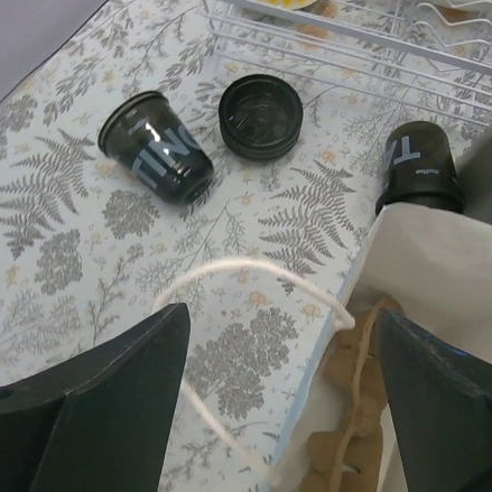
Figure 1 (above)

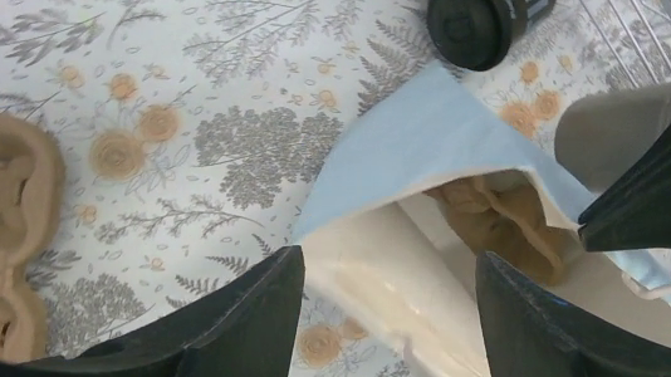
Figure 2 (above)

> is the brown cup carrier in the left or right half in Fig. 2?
Left
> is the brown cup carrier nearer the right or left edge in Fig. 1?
Right
